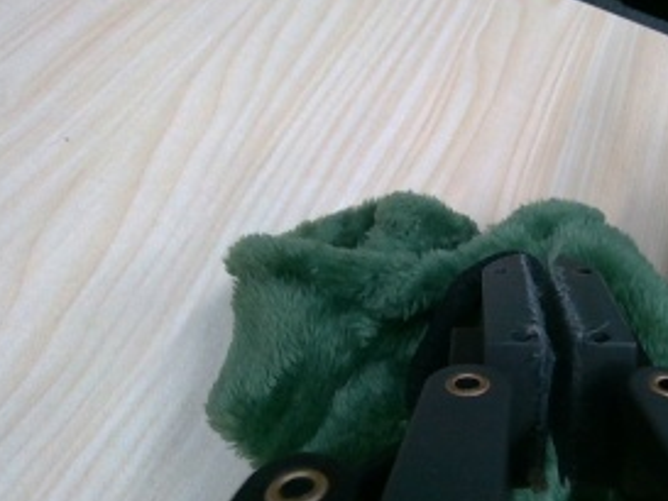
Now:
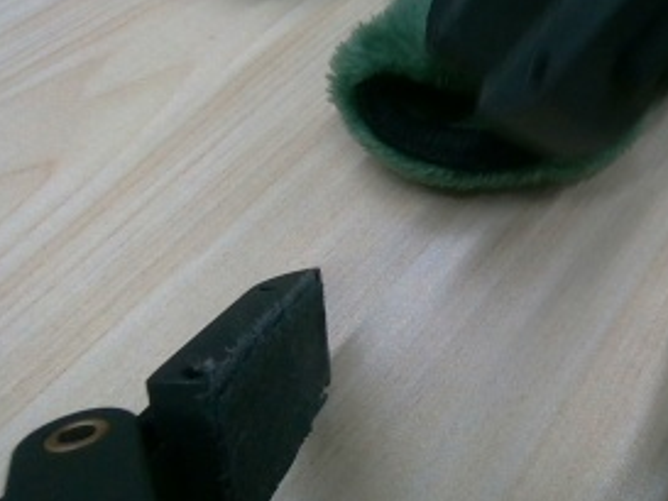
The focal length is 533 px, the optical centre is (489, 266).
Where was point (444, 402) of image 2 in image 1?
out of view
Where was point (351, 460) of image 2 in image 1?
out of view
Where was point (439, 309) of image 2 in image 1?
out of view
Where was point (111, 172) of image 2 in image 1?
out of view
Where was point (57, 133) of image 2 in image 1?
out of view
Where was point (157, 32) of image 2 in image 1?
out of view
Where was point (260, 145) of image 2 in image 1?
out of view
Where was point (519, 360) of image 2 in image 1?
out of view
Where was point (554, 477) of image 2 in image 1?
out of view
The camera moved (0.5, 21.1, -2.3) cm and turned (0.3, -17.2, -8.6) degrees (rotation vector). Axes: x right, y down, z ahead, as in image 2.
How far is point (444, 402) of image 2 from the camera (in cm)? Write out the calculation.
In image 1: out of view, so can't triangulate
Depth by eye: about 10.1 cm
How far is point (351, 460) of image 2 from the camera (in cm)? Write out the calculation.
In image 1: out of view, so can't triangulate
Depth by eye: about 9.7 cm
